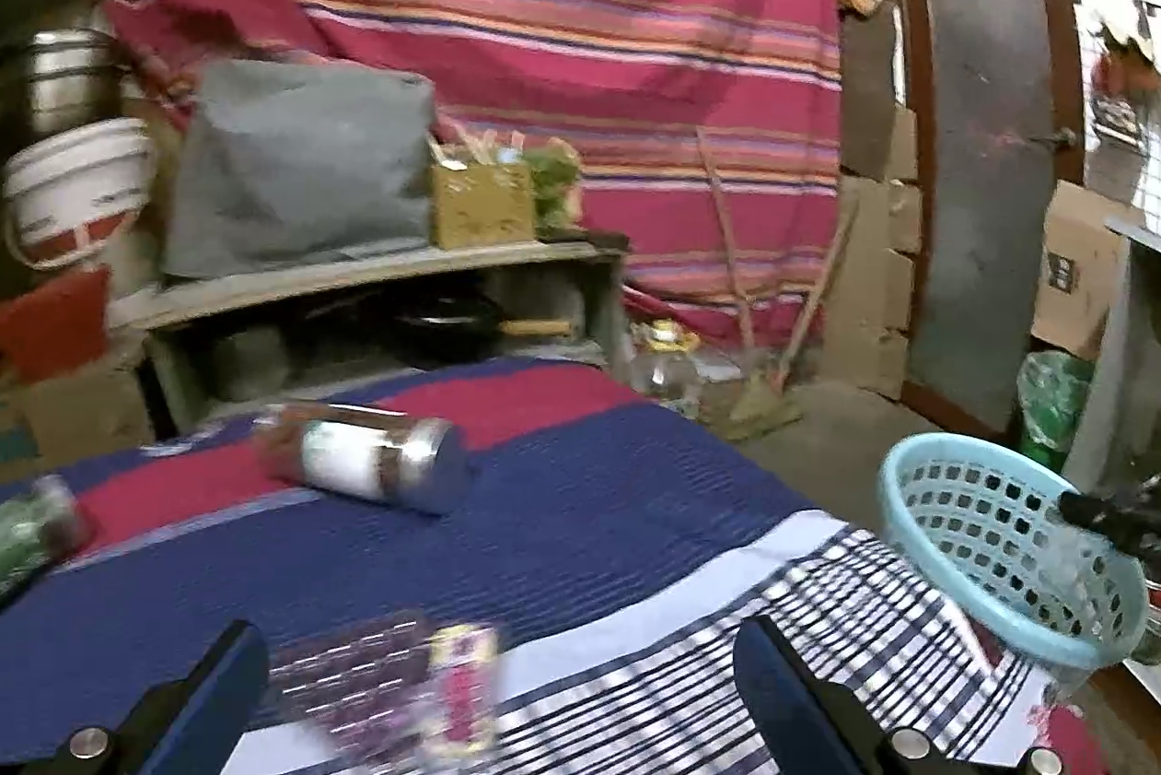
(1) Where along the depth axis is the brown-filled jar, counting from the camera? I need it in m. Number only.
Solution: 0.335
(2) From this photo, how wide is the brown-filled jar? I need it in m. Number only.
Solution: 0.056
